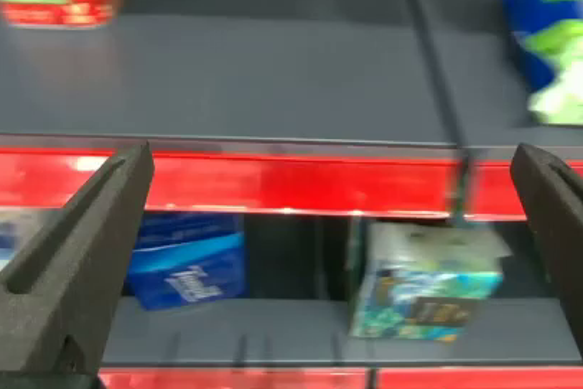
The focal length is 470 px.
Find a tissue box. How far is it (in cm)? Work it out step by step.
Pixel: (434, 273)
Opposite edges: (363, 278), (496, 285)
Apparent size = sqrt((496 - 363)**2 + (285 - 278)**2) = 133 px
Physical size ~ 13.1 cm
Depth = focal length * physical size / apparent size = 470 * 13.1 / 133 = 46.3 cm
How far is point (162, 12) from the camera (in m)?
0.35
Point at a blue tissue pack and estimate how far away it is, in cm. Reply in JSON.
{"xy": [185, 272], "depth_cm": 55.1}
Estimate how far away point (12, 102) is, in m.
0.29
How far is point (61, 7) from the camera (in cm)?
32.2
